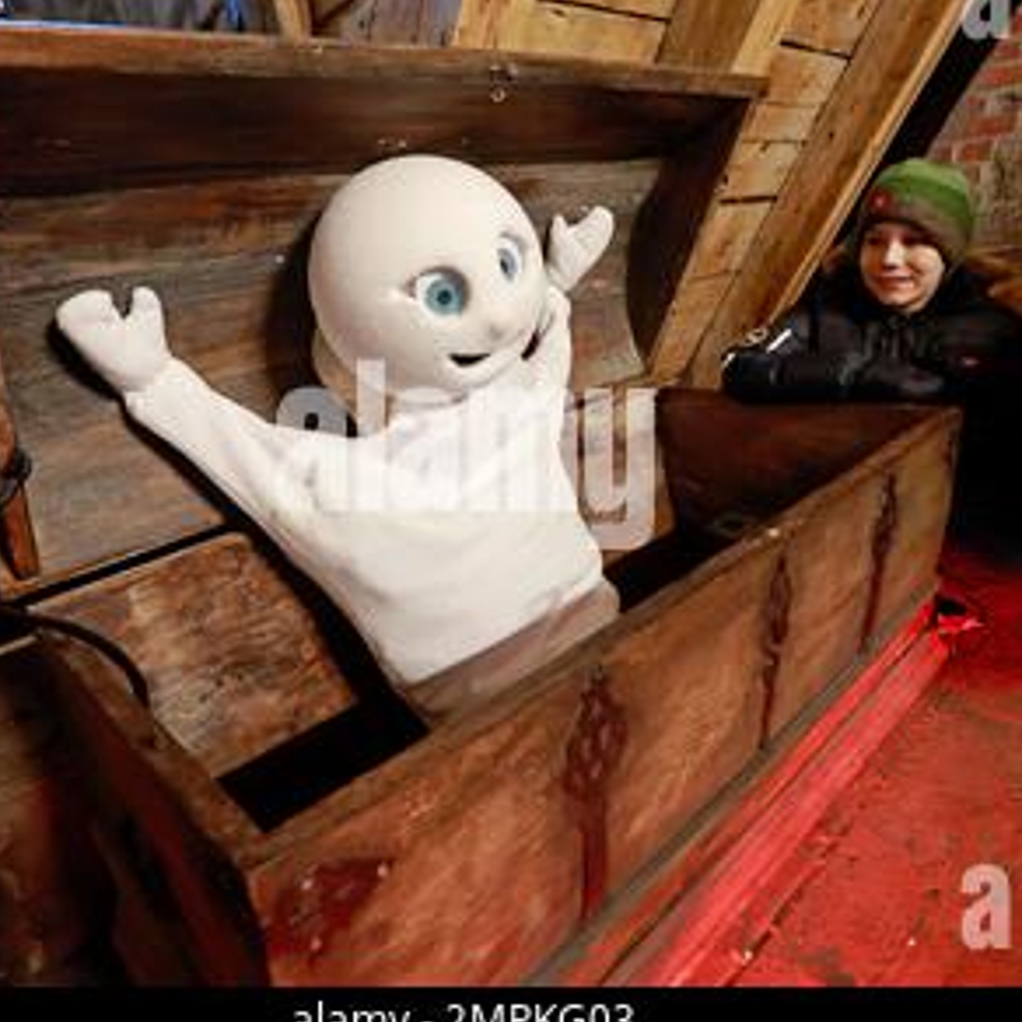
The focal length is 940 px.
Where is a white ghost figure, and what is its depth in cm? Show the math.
Pixel: (449, 442)
Endpoints: (330, 204), (505, 680)
Size in the image = sqrt((505 - 330)^2 + (680 - 204)^2) = 507 px
True size ≈ 71.5 cm
Depth = focal length * true size / size in the image = 940 * 71.5 / 507 = 132.6 cm
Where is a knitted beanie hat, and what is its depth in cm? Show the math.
Pixel: (922, 204)
Endpoints: (873, 187), (971, 222)
Size in the image = sqrt((971 - 873)^2 + (222 - 187)^2) = 104 px
True size ≈ 21.5 cm
Depth = focal length * true size / size in the image = 940 * 21.5 / 104 = 194.3 cm
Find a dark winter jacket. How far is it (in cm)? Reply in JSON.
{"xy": [950, 372], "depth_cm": 209.4}
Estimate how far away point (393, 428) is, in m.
1.373
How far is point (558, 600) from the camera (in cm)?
147.1
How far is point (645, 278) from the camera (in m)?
1.938
